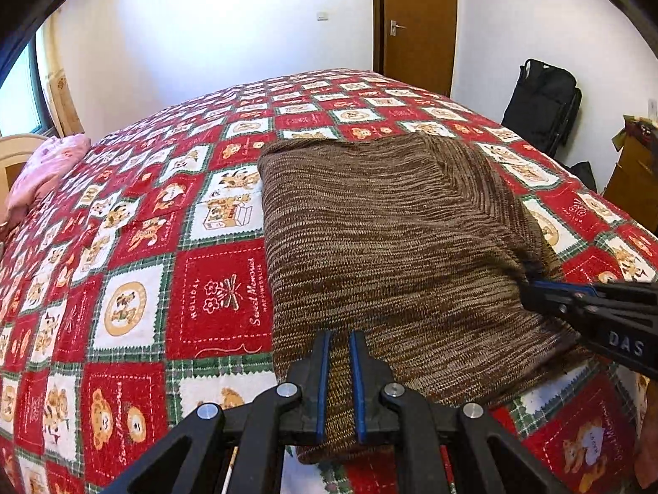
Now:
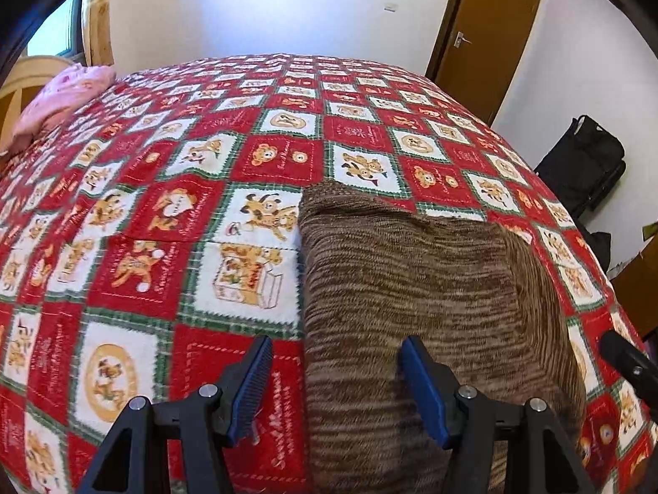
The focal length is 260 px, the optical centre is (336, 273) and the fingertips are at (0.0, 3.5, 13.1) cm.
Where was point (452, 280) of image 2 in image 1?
[377, 169]
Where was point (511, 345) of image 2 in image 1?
[442, 197]
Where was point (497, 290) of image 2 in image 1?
[419, 167]
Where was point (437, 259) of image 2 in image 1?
[362, 161]
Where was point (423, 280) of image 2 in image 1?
[349, 170]
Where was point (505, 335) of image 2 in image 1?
[434, 191]
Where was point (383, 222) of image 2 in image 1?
[315, 148]
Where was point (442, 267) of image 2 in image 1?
[366, 164]
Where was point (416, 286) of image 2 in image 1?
[342, 172]
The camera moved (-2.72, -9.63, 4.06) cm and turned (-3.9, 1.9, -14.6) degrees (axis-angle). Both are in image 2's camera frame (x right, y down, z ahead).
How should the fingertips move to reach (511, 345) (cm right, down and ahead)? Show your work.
Same point in image 1: (442, 197)
Lens distortion: too large to triangulate
Depth ≈ 13.7 cm
Right of the camera ≈ 11.5 cm
Down from the camera ≈ 4.7 cm
From the fingertips = (right, down, depth) − fingertips = (11.5, 4.7, 13.7) − (0.0, 3.5, 13.1) = (11.5, 1.2, 0.6) cm
Is that point where the fingertips would close? no
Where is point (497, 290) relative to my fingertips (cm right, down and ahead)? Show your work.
Same point in image 1: (419, 167)
Lens distortion: too large to triangulate
Depth ≈ 15.8 cm
Right of the camera ≈ 11.5 cm
Down from the camera ≈ 1.2 cm
From the fingertips = (right, down, depth) − fingertips = (11.5, 1.2, 15.8) − (0.0, 3.5, 13.1) = (11.5, -2.3, 2.7) cm
Is that point where the fingertips would close? no
